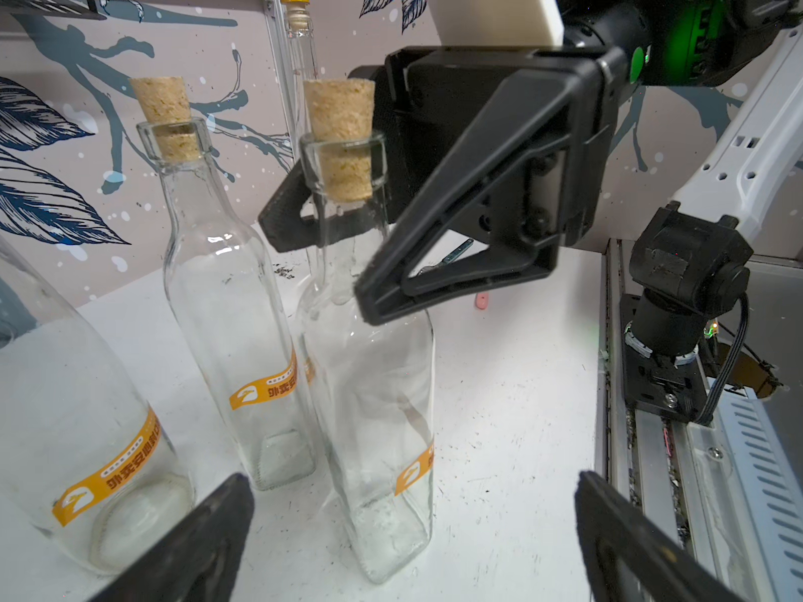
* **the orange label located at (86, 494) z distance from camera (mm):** 191
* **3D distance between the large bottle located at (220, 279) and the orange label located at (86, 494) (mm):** 138
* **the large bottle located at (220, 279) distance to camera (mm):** 188
